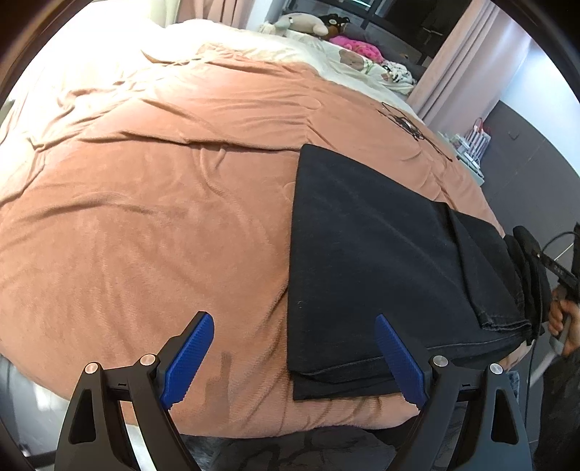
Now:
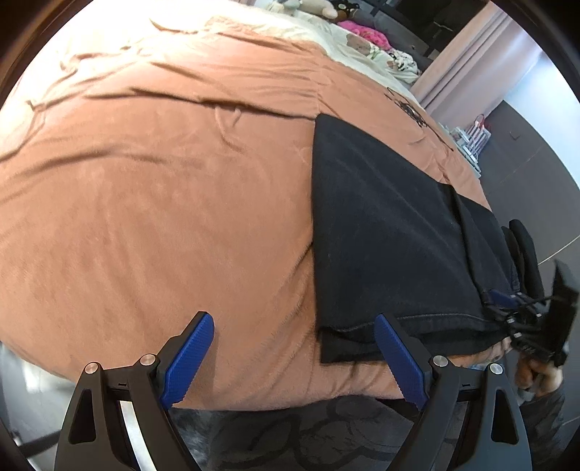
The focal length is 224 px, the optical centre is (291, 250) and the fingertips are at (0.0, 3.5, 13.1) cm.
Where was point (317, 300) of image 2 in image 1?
[288, 344]
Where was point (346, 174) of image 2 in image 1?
[324, 210]
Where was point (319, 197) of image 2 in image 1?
[296, 238]
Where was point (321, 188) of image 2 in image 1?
[298, 228]
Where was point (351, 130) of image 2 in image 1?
[335, 159]
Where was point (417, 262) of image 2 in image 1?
[399, 295]
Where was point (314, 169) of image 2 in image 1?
[294, 207]
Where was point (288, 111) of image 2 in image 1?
[271, 145]
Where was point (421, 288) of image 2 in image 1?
[401, 323]
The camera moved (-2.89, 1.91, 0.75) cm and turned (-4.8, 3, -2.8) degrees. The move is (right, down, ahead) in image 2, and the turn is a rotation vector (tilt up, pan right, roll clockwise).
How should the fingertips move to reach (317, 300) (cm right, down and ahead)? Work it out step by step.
Match in image 1: (288, 344)
Lens distortion: small
With the camera's turn undone = (288, 344) rotated by (4.8, -3, 2.8) degrees = (273, 322)
Disparity in x = 273 - 317 = -44 px
Pixels from centre = 273 - 291 = -18 px
Depth = (focal length * move right - pixels from centre * move ahead) / disparity = (224 * (-2.89) - (-18) * 0.75) / (-44) = (-647.36 - (-13.5)) / (-44) = -633.86 / (-44) = 14.4 cm
Right of the camera = (x - centre x) * depth / focal length = (317 - 291) * 14.4 / 224 = 1.7 cm
Down from the camera = (y - centre y) * depth / focal length = (300 - 250) * 14.4 / 224 = 3.2 cm
From the fingertips = (right, down, depth) - fingertips = (1.7, 3.2, 14.4) - (0.0, 3.5, 13.1) = (1.7, -0.3, 1.3) cm
Would closing now pinch that exact spot? maybe
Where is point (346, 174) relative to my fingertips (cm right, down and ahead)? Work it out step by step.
Match in image 1: (324, 210)
Lens distortion: too large to triangulate
Depth: about 20.5 cm
Right of the camera: about 5.3 cm
Down from the camera: about -7.4 cm
From the fingertips = (right, down, depth) - fingertips = (5.3, -7.4, 20.5) - (0.0, 3.5, 13.1) = (5.3, -10.9, 7.4) cm
Would closing now pinch that exact spot? no
